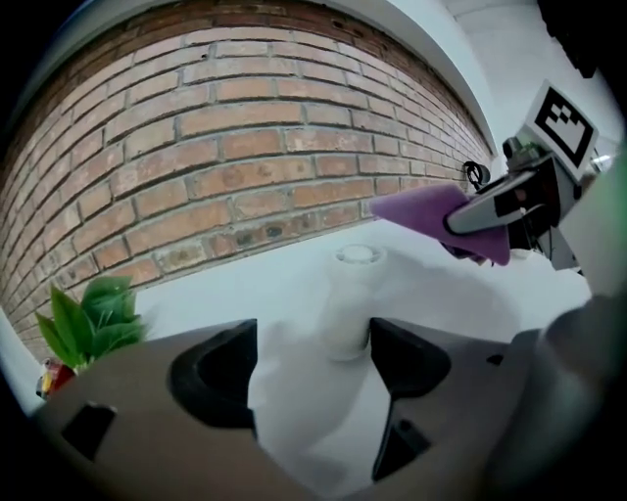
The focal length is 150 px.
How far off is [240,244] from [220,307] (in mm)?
145

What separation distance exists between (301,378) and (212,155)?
0.333 metres

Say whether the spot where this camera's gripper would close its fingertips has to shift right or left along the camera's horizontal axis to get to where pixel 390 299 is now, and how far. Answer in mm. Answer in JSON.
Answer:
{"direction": "right", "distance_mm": 76}

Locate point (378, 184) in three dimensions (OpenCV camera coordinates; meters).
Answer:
(0.181, -0.183, 0.379)

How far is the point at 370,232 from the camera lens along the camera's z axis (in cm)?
33.6

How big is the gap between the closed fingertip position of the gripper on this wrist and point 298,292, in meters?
0.078

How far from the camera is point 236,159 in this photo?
0.738ft

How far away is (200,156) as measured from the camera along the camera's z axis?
194 millimetres

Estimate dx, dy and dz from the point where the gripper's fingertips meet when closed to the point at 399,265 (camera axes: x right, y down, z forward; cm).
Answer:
(11.9, -2.8, 9.3)

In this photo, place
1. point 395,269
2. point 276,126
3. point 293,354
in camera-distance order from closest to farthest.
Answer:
point 293,354 → point 395,269 → point 276,126

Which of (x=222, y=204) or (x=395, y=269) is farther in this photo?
(x=222, y=204)

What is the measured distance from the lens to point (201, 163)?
0.656ft

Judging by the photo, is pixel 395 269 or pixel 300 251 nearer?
pixel 395 269

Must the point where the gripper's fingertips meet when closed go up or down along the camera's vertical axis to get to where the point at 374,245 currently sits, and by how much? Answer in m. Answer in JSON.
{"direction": "up", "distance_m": 0.061}

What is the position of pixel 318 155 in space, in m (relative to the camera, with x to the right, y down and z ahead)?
(0.009, -0.202, 0.285)

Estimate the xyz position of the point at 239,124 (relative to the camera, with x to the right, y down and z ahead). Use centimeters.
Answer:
(-13.5, -22.5, 20.3)

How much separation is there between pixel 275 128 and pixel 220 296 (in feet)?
1.010

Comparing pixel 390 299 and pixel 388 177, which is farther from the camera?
pixel 388 177

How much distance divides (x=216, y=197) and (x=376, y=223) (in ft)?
1.268

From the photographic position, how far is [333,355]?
10.2 cm

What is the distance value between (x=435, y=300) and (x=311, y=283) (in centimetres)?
15.3

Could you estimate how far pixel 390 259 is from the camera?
0.725 ft

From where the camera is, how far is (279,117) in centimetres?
22.6

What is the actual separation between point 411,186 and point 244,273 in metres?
0.577

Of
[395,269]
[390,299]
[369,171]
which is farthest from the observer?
[369,171]

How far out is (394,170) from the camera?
1.278 ft

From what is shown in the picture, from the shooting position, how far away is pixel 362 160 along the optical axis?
334mm
